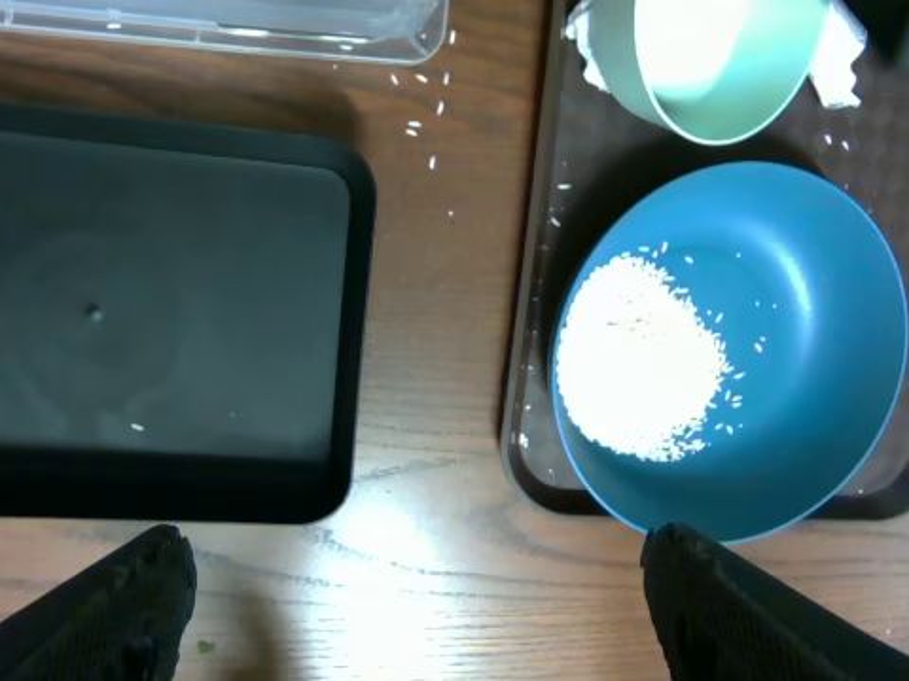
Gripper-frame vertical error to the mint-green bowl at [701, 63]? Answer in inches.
up 2.5 in
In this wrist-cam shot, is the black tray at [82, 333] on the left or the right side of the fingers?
left
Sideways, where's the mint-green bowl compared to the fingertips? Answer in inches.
right 6.0 in
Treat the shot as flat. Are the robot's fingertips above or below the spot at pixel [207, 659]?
above
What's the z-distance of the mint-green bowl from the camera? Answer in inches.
~12.9 in
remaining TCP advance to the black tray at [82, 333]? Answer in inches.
~8.0 in
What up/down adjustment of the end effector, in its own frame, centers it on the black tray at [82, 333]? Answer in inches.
down 2.3 in
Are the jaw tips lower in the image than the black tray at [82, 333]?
yes
